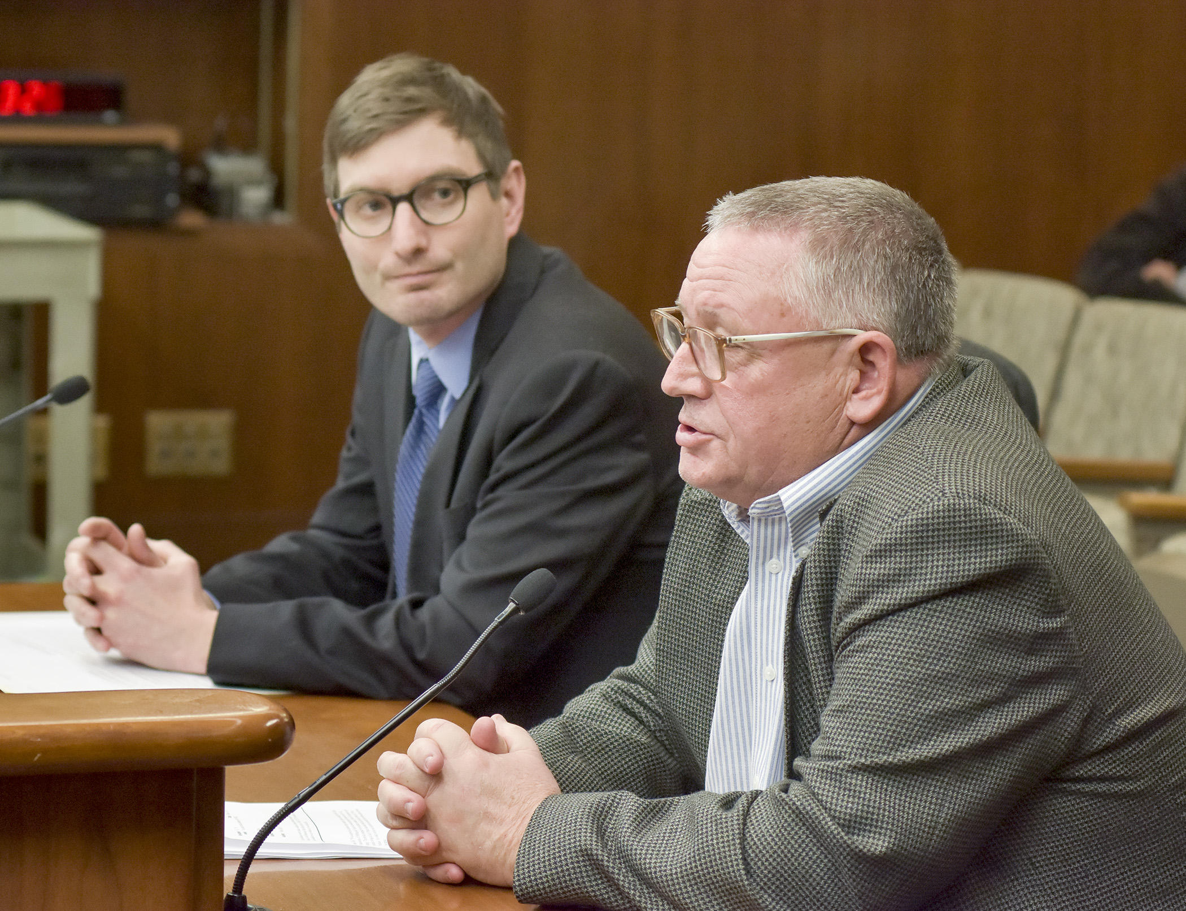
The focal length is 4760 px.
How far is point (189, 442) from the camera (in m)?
5.785
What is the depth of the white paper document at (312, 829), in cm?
343.7
